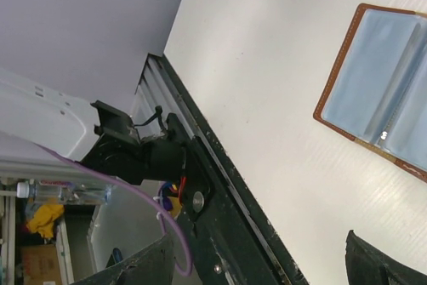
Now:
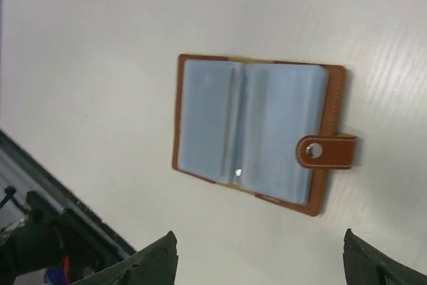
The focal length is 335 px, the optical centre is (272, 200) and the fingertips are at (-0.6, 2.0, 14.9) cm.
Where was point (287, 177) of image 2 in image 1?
out of view
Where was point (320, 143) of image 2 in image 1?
out of view
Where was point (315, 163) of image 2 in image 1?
out of view
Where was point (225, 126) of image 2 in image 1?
[388, 83]
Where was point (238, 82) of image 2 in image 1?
[419, 39]
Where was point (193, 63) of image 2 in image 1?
[373, 13]
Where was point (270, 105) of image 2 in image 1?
out of view
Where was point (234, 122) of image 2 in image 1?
[399, 80]
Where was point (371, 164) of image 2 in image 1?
out of view
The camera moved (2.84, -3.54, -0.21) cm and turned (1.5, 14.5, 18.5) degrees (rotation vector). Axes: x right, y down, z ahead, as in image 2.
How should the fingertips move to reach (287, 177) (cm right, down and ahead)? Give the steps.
In image 1: out of view, so can't triangulate
Depth: about 24.0 cm
Right of the camera = (x - centre x) * depth / focal length = (287 - 272) * 24.0 / 335 = 1.1 cm
Down from the camera = (y - centre y) * depth / focal length = (177 - 200) * 24.0 / 335 = -1.6 cm
From the fingertips = (right, down, depth) - fingertips = (1.1, -1.6, 24.0) - (-0.6, 2.0, 14.9) = (1.7, -3.6, 9.1) cm
Would closing now pinch that exact spot? no
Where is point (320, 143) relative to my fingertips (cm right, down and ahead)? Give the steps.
In image 1: out of view, so can't triangulate
Depth: about 20.9 cm
Right of the camera = (x - centre x) * depth / focal length = (320 - 272) * 20.9 / 335 = 3.0 cm
Down from the camera = (y - centre y) * depth / focal length = (143 - 200) * 20.9 / 335 = -3.6 cm
From the fingertips = (right, down, depth) - fingertips = (3.0, -3.6, 20.9) - (-0.6, 2.0, 14.9) = (3.6, -5.6, 6.0) cm
Would closing now pinch that exact spot? no
